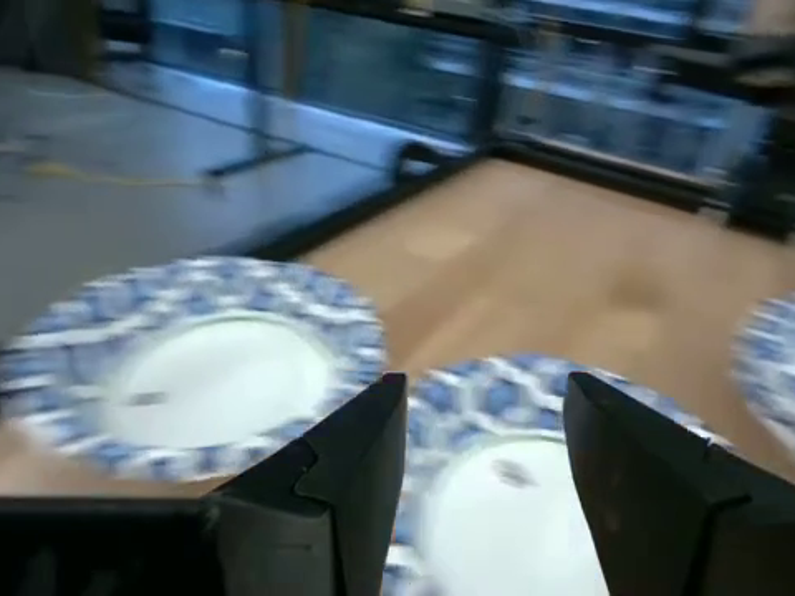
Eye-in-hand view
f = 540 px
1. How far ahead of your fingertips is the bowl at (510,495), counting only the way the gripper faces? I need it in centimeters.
12 centimeters
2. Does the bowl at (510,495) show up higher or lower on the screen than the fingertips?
lower
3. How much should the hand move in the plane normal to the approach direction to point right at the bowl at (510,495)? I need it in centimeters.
2 centimeters right, then 13 centimeters down
